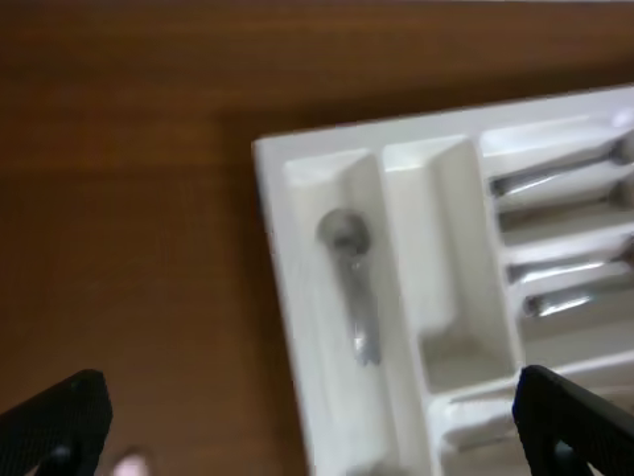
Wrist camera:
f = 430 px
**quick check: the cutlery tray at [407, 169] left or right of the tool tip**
Right

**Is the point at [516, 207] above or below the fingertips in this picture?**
Above

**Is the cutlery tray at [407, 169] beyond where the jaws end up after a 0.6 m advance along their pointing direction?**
No

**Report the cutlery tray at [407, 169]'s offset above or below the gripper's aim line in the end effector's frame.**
Down: 0.041 m

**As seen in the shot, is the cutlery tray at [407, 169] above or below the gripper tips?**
Above

